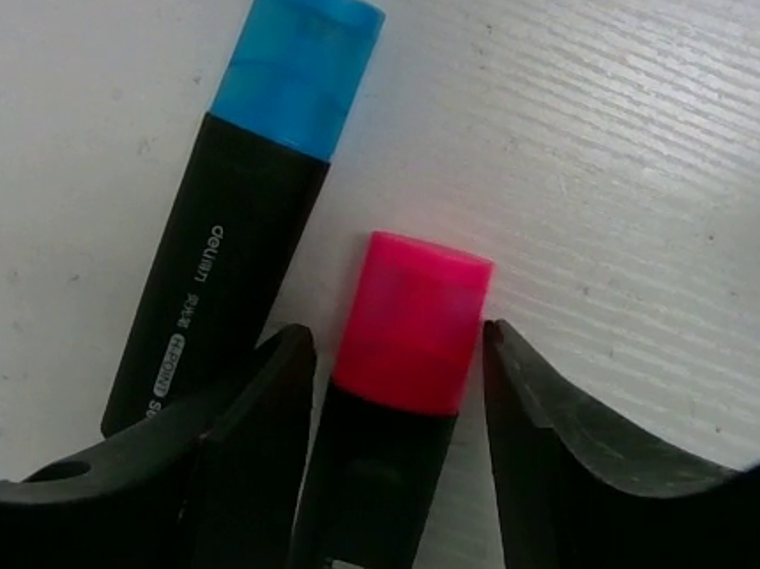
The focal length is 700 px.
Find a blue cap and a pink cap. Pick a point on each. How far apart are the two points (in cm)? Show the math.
Blue cap: pixel (299, 60), depth ~ 13.4 cm
Pink cap: pixel (412, 326), depth ~ 13.3 cm
Gap in the image plane ~ 5.5 cm
Depth gap = 13.4 - 13.3 = 0.1 cm
Total distance = sqrt(gap in the image plane**2 + depth gap**2) = sqrt(5.5**2 + 0.1**2) = 5.5 cm
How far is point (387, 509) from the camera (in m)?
0.136
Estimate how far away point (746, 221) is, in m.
0.147
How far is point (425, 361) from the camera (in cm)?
13.4
